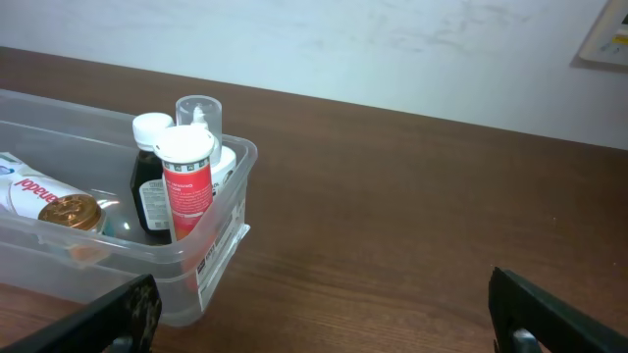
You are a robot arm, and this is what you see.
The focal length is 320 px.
The sideways and vertical offset from the gripper's axis to the pale bottle @ column 198, row 110 is 7.6 cm to the left and 2.2 cm up.
Counting only the direction the gripper points, the pale bottle @ column 198, row 110 is ahead of the jaw tips by 14.0 cm.
